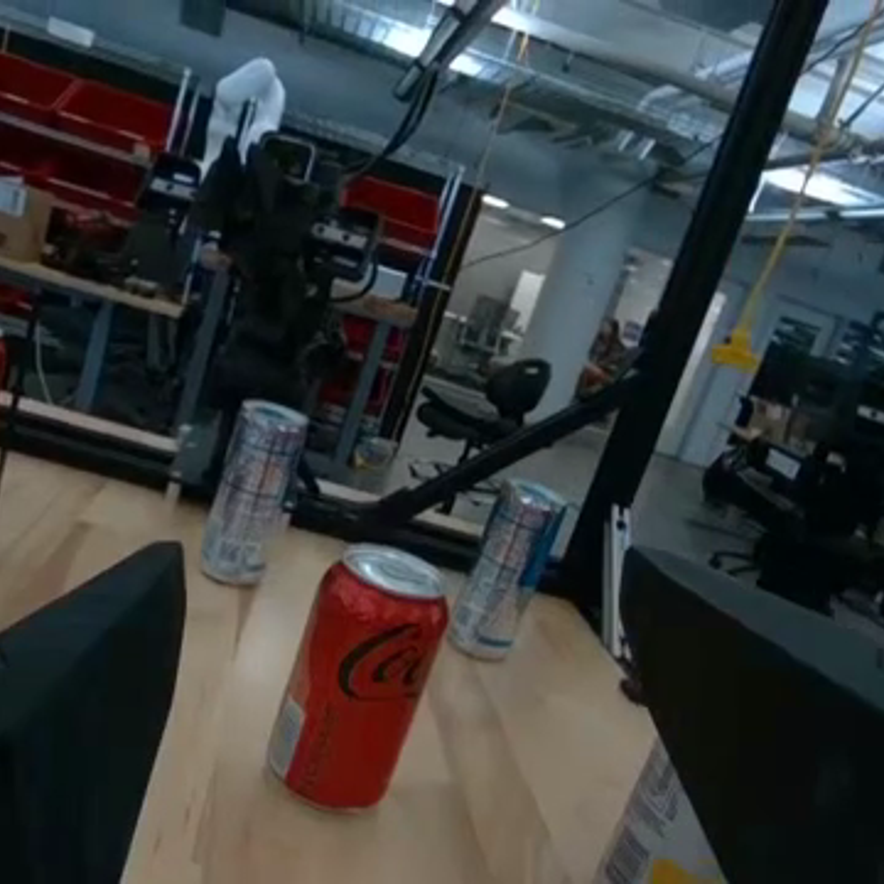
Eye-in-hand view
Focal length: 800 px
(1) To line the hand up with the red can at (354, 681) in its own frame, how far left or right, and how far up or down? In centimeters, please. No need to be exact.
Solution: It's 1 cm left and 17 cm down in the gripper's frame.
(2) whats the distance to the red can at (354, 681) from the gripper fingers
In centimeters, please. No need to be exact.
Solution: About 27 cm from the red can at (354, 681).
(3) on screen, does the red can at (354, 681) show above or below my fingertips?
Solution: In the image, the red can at (354, 681) is below the fingertips.
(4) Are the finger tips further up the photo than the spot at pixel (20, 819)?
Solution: Yes.
